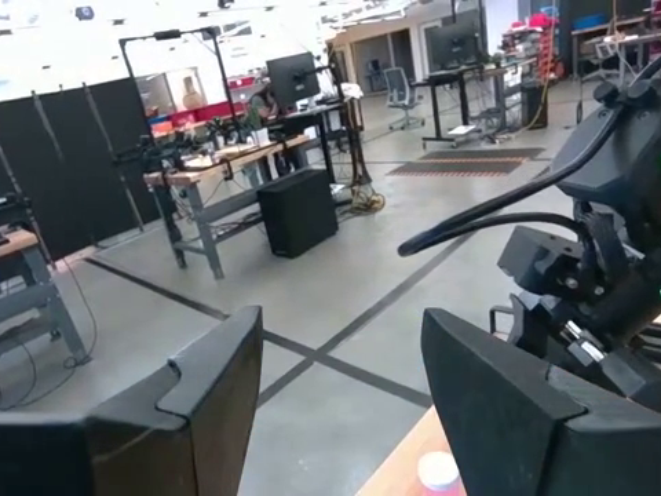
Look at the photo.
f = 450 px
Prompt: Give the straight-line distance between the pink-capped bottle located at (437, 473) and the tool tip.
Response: Around 23.2 cm to the pink-capped bottle located at (437, 473).

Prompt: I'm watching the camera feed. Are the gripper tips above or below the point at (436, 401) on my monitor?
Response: In the shot, the gripper tips are above the point at (436, 401).

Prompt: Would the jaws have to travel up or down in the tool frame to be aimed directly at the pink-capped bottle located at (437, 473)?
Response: For pointing at the pink-capped bottle located at (437, 473), the required vertical shift in the end effector's frame is down.

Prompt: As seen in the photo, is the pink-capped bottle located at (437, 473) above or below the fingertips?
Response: In the photo, the pink-capped bottle located at (437, 473) is below the fingertips.

